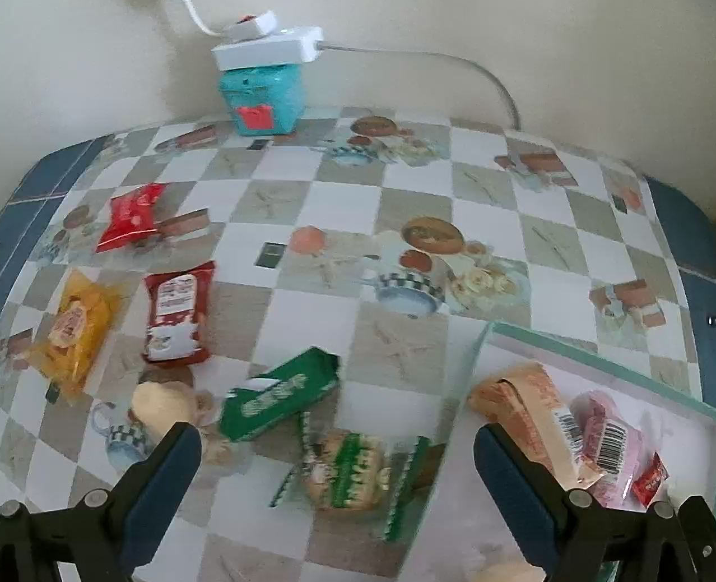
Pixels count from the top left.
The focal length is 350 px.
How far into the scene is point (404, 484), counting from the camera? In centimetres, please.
17.3
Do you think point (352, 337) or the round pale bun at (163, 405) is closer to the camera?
round pale bun at (163, 405)
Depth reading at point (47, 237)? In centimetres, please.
31.5
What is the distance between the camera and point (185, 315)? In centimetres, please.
22.1
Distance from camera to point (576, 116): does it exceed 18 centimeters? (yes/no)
Yes
